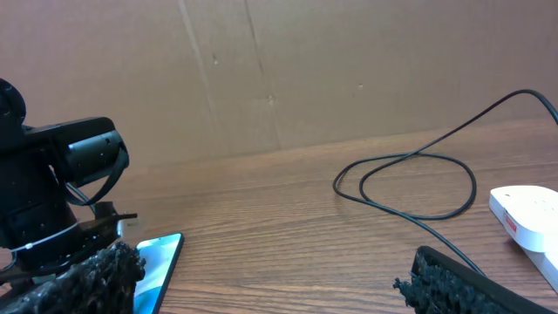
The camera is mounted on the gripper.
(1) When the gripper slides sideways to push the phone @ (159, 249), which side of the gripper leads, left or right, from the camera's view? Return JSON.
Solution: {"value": "left"}
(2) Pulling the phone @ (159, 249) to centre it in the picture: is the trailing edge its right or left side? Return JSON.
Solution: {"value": "left"}
